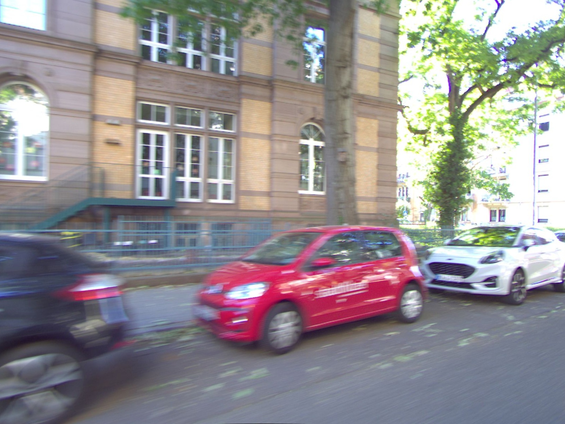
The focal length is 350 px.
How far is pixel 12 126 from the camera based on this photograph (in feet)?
35.9

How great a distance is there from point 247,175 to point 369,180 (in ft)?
19.9

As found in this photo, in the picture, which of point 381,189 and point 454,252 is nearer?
point 454,252

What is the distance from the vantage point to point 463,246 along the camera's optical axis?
7.45 meters

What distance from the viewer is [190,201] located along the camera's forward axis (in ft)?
42.4

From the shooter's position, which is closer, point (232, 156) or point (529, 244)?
point (529, 244)

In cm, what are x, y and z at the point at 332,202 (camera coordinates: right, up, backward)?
(149, 27, -1053)

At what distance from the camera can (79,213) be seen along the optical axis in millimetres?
10883

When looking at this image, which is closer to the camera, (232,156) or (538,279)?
(538,279)

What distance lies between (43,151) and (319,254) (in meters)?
10.7

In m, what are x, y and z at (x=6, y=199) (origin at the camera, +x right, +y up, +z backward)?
(-8.53, 0.38, -10.34)

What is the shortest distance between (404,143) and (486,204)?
3051 centimetres

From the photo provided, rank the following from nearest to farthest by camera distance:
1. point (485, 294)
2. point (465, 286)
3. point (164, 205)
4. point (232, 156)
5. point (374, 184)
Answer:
point (465, 286)
point (485, 294)
point (164, 205)
point (232, 156)
point (374, 184)

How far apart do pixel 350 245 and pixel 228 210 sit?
29.1 ft

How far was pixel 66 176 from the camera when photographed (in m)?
10.8

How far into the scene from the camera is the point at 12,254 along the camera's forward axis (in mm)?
2574

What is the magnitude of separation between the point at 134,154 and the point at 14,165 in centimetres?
363

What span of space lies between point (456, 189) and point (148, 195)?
48.1ft

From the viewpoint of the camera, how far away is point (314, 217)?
14.7m

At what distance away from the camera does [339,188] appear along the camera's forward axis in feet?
34.1

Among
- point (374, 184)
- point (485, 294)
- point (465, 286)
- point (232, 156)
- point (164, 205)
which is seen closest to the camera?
point (465, 286)

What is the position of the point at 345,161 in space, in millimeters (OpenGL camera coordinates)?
(1826, 1422, -10284)

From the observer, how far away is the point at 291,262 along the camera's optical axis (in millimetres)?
4257
